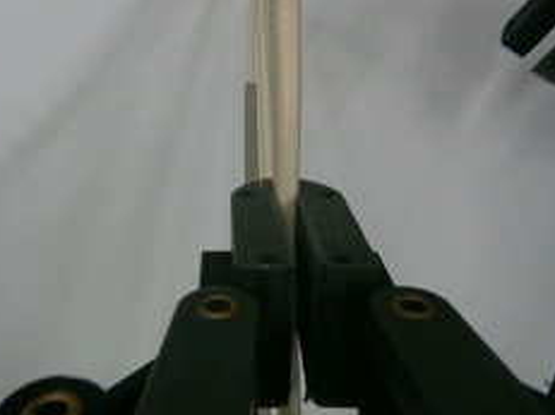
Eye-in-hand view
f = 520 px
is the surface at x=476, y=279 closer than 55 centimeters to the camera yes
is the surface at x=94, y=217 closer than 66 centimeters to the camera yes
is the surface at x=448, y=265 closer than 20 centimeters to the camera no
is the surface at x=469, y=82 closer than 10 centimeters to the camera no
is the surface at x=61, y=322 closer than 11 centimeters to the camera no
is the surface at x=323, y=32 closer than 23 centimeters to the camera no
